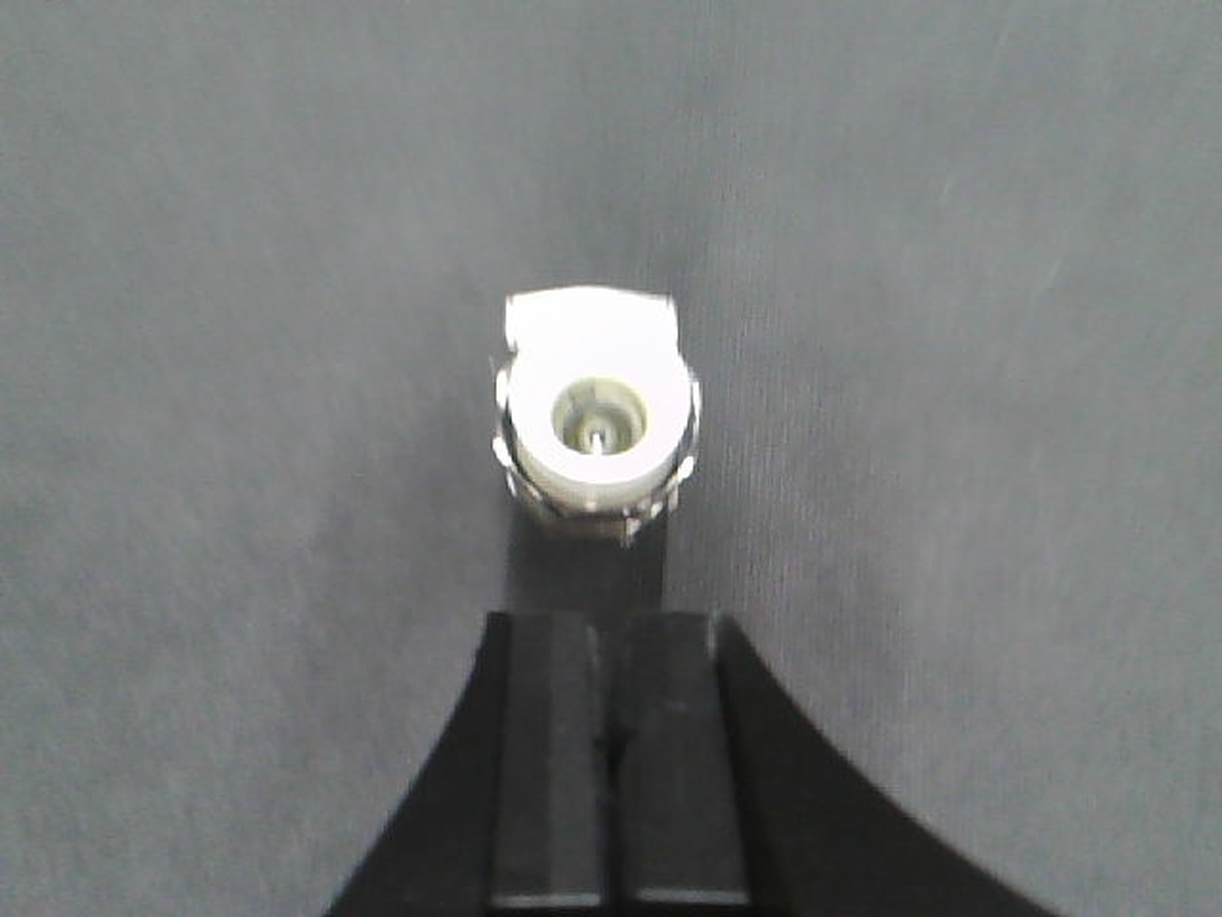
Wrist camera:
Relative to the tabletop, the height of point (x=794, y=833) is 8.7 inches.
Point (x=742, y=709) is 8.1 inches above the tabletop.
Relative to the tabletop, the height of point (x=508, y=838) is 8.6 inches.
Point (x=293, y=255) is 0.0 inches above the tabletop.
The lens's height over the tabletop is 11.7 inches.
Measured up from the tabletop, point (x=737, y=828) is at 8.5 inches.
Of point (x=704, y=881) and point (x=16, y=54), point (x=704, y=881) is higher.
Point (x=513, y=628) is 7.6 inches above the tabletop.
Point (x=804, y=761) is 8.4 inches above the tabletop.
